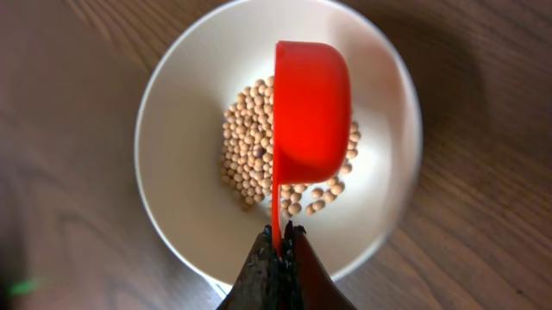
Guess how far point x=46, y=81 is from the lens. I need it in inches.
Roughly 14.7 in.

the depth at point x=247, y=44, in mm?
Roughly 193 mm from the viewpoint.

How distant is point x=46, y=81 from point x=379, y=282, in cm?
Looks like 46.4 cm.

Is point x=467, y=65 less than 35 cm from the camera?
Yep

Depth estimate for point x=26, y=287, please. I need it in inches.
It's roughly 14.2 in from the lens.

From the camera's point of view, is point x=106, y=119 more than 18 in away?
Nope

